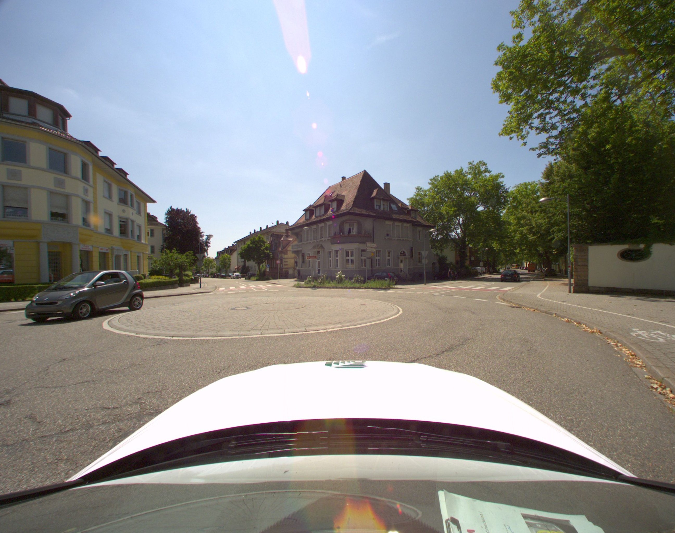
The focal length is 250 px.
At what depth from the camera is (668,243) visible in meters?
12.2

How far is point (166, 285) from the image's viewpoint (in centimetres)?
2412

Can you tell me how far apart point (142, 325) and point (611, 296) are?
19.3m

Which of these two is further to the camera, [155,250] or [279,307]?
[155,250]

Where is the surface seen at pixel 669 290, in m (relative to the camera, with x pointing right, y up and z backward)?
(15.70, -1.22, -12.11)

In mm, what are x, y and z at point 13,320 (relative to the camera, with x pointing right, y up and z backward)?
(-10755, -1802, -8255)

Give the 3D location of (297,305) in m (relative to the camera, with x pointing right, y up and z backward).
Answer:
(-1.86, -1.67, -10.47)

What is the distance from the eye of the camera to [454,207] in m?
38.0

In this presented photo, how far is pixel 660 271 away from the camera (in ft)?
40.7

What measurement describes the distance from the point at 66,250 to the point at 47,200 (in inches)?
142

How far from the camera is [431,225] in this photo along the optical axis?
1603 inches

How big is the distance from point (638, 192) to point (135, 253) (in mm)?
44442

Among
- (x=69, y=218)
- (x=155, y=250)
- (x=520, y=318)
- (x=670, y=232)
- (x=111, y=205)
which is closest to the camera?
(x=520, y=318)

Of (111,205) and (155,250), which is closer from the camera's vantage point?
(111,205)

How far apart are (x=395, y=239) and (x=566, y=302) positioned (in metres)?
24.4

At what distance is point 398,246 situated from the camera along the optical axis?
34745 mm

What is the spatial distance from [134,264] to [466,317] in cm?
3702

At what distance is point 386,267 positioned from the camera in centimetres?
3331

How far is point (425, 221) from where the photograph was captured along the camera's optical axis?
4191 centimetres

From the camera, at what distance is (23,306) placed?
11.3m

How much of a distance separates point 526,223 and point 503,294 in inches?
533

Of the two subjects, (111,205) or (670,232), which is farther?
(111,205)

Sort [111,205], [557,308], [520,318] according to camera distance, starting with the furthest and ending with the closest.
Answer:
[111,205]
[557,308]
[520,318]
